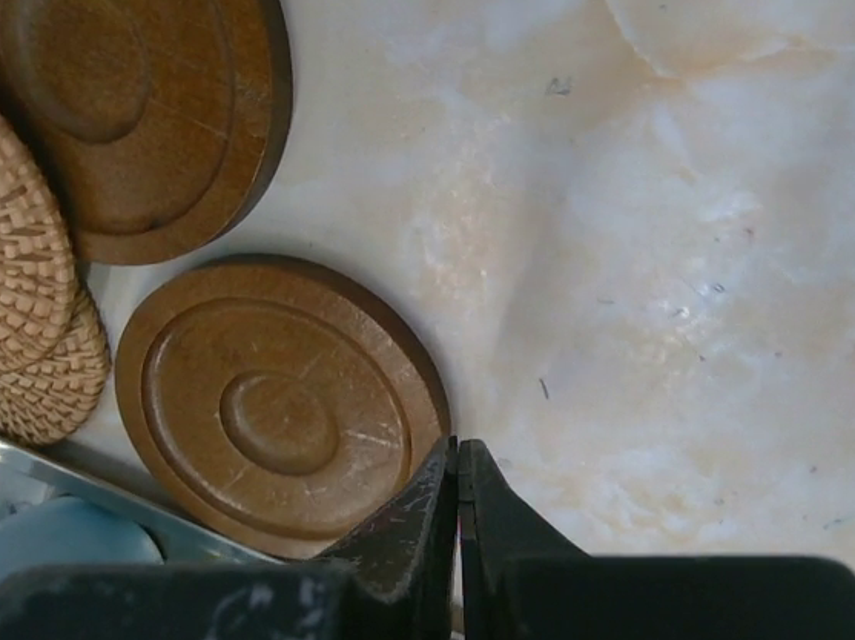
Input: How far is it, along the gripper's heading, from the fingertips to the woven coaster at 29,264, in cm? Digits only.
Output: 4.9
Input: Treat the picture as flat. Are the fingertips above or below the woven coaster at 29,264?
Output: Below
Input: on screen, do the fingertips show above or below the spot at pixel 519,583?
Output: Above
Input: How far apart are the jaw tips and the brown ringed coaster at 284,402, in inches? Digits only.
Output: 2.8
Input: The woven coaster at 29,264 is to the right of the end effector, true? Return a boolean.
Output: False
